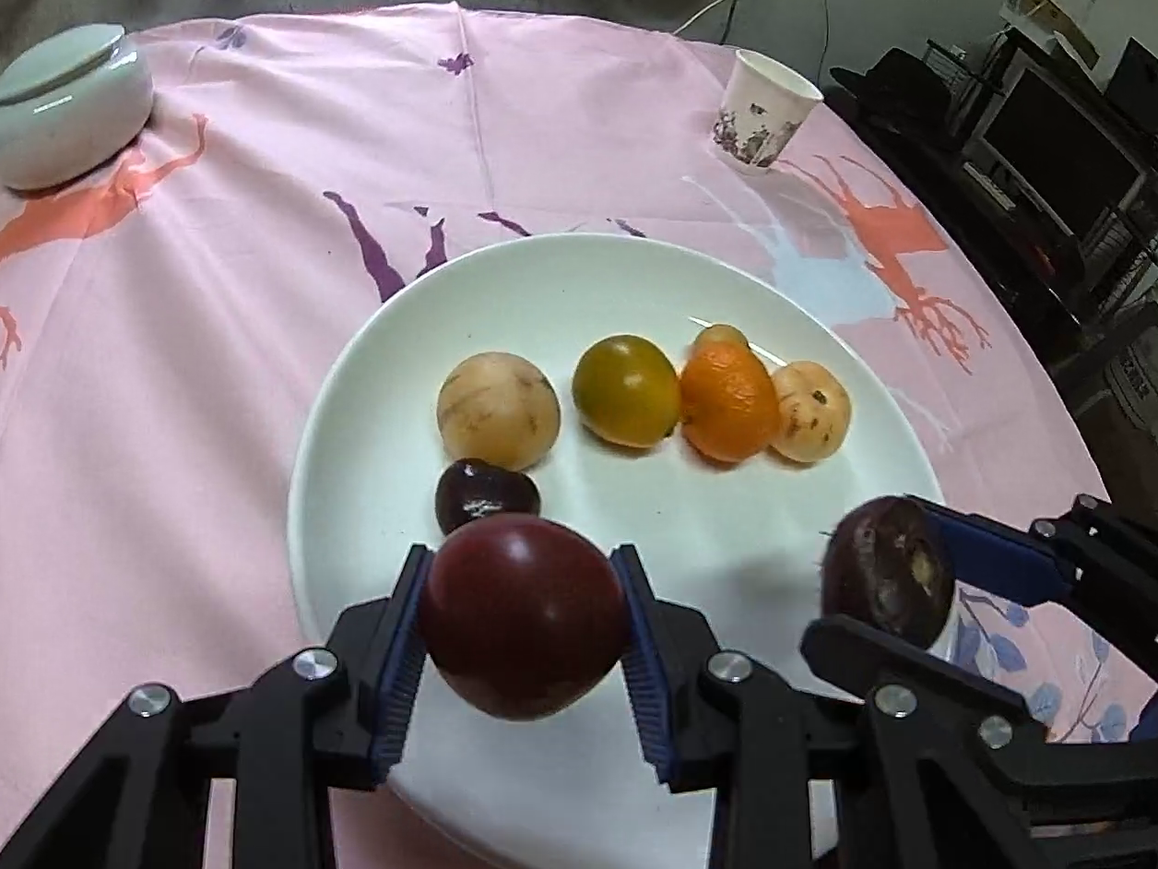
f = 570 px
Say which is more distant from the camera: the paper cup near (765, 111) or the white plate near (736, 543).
The paper cup, I'd say.

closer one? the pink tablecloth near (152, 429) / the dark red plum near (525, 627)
the dark red plum

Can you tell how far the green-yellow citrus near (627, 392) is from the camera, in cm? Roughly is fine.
19 centimeters, roughly.

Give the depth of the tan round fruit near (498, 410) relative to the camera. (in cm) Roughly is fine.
Maybe 18 centimeters.

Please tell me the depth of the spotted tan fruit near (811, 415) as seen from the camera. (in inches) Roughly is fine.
Roughly 8 inches.

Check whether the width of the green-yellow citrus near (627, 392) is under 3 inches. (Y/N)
Y

